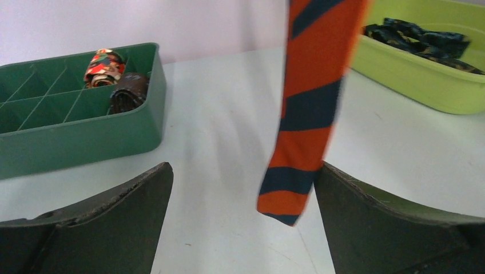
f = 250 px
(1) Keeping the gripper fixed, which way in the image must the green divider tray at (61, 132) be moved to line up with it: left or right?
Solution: right
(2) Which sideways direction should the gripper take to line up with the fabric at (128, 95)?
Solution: left
